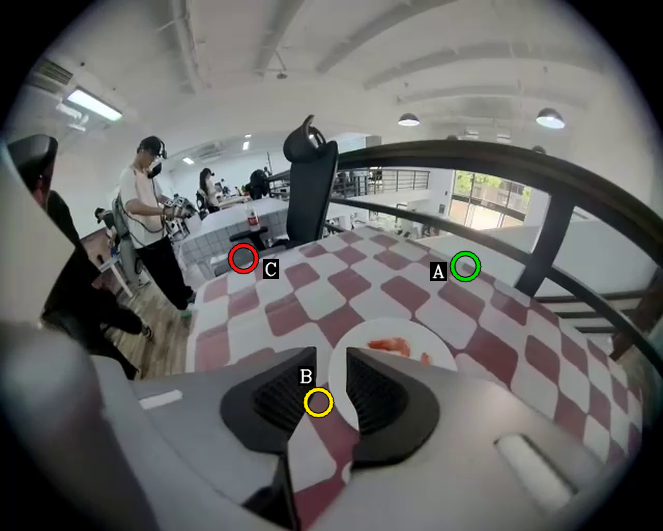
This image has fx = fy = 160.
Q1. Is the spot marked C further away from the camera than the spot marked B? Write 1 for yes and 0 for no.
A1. 1

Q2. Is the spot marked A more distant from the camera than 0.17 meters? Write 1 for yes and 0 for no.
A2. 1

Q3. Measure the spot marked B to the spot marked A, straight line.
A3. 0.403 meters

